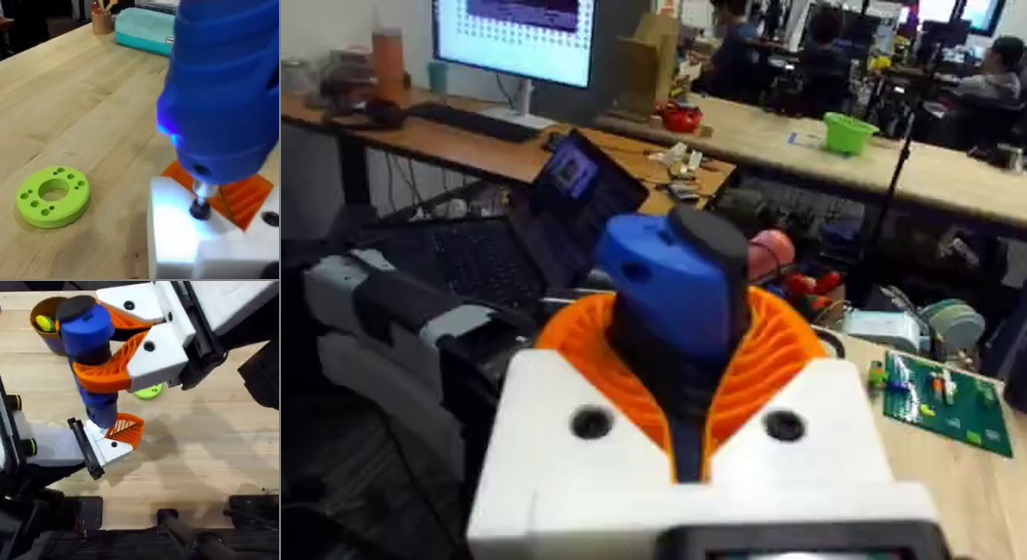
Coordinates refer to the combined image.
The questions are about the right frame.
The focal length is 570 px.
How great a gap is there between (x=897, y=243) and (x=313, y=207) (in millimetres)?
2487

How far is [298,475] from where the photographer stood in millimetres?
1684

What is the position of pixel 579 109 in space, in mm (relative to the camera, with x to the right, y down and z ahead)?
(-306, -697, 2325)

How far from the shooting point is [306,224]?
234.9 centimetres

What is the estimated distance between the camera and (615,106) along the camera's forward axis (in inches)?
94.99

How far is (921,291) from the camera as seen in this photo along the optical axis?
2119 millimetres

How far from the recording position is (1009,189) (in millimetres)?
2225

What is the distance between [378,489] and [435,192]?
1920 millimetres

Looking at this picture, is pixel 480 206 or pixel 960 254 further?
pixel 480 206

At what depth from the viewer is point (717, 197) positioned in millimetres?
1838

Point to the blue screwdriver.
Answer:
[668,288]

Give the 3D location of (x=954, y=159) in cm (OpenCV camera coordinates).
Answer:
(137.3, -55.1, 253.8)

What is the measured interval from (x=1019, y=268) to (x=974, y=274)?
1.70m

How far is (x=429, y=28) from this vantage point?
2613mm

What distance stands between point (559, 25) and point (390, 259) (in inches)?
45.84

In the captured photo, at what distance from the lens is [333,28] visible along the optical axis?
2.15 meters

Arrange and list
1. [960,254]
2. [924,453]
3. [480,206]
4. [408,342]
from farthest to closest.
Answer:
[480,206] → [960,254] → [924,453] → [408,342]

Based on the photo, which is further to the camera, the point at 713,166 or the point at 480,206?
the point at 480,206
